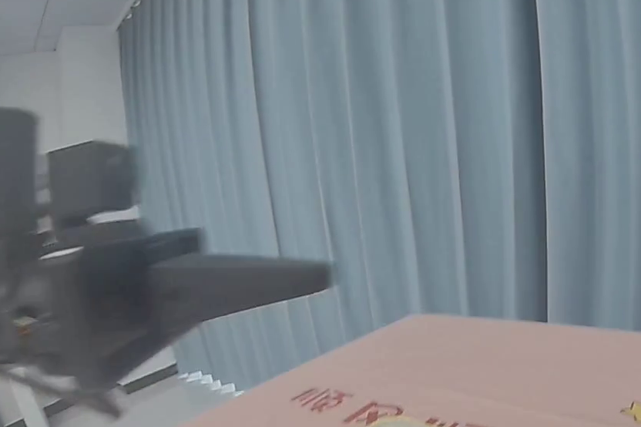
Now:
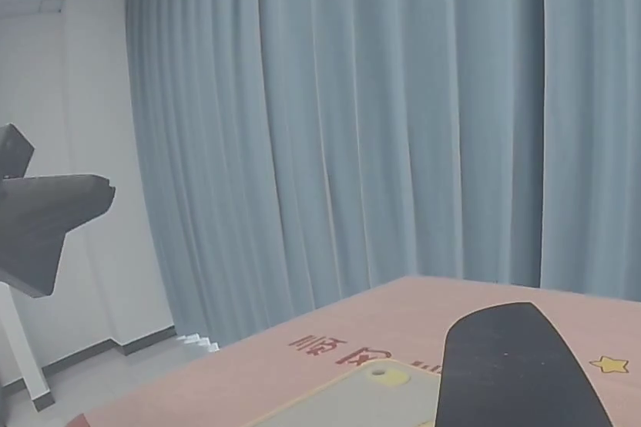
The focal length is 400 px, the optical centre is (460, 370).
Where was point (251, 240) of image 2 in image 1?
hidden
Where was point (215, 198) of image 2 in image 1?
[213, 237]
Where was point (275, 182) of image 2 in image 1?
[272, 219]
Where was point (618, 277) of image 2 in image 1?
[627, 305]
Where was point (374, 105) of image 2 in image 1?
[369, 138]
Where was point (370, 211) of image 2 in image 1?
[369, 246]
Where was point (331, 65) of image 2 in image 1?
[325, 100]
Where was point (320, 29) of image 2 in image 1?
[312, 64]
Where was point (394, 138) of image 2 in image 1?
[391, 171]
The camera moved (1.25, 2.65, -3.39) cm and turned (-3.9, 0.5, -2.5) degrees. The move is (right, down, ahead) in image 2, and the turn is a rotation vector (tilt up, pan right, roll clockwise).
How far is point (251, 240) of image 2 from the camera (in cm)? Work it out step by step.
In image 1: hidden, so can't triangulate
Depth ≈ 181.6 cm
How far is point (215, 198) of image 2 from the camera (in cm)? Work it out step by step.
In image 1: (213, 237)
Lens distortion: too large to triangulate
Depth ≈ 185.8 cm
